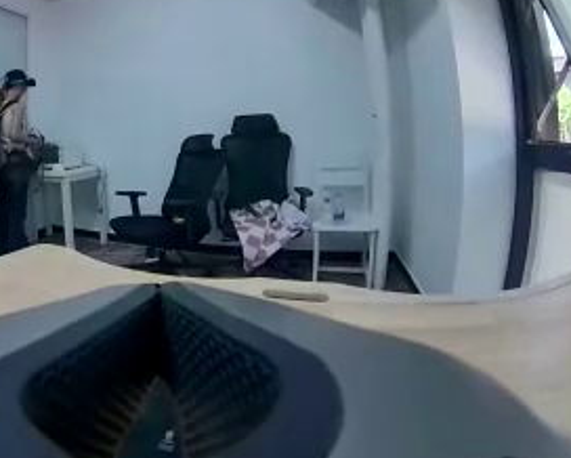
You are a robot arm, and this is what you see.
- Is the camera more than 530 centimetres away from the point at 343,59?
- No.
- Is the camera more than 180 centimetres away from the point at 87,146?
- Yes.
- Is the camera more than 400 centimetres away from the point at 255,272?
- No.
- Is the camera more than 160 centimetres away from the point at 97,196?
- Yes.
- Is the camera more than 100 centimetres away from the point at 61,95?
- Yes.
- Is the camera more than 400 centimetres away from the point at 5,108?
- No.
